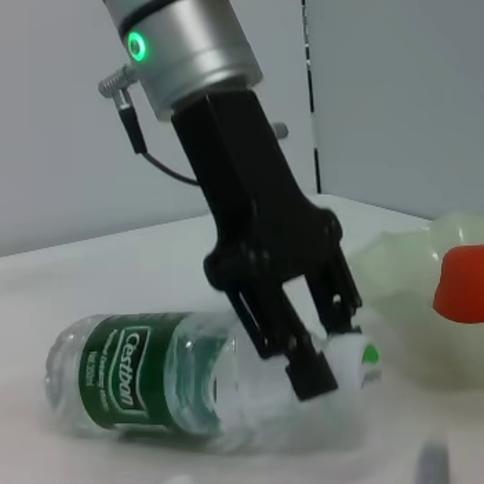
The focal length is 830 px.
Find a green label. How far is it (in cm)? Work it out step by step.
Position in the image: (126, 349)
Edge pixels: (125, 427), (136, 314)
Apparent size = √((136 - 125)² + (427 - 314)²) = 114 px
Real size ≈ 5.7 cm
Depth = focal length · real size / apparent size = 830 · 5.7 / 114 = 41.5 cm
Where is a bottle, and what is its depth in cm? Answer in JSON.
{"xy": [157, 374], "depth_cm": 40.5}
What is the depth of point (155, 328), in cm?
42.9
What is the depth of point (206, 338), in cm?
41.1
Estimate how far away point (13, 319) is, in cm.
65.4
